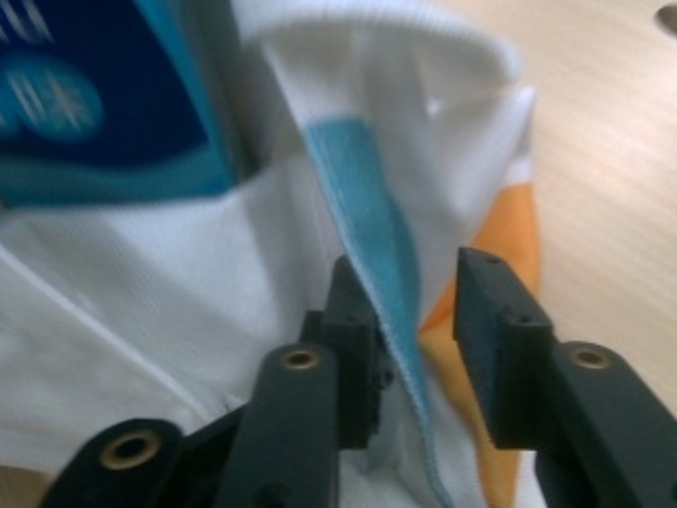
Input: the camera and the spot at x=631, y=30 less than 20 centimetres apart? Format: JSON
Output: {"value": false}
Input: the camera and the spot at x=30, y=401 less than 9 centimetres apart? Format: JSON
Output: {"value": false}
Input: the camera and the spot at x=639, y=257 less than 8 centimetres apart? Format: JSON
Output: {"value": false}
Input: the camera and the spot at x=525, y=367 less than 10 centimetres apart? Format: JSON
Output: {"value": true}
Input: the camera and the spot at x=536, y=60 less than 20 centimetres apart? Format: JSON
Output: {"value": false}
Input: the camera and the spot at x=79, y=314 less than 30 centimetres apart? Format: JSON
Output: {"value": true}
